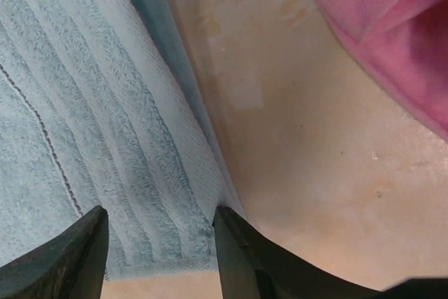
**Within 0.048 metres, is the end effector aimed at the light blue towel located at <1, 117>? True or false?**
false

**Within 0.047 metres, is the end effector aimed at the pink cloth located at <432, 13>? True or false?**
false

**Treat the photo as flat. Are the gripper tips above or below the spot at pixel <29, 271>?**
above

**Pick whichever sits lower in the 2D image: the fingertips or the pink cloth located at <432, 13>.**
the fingertips

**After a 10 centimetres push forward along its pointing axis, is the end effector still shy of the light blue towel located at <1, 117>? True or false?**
false

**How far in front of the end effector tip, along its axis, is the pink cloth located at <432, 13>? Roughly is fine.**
0.02 metres

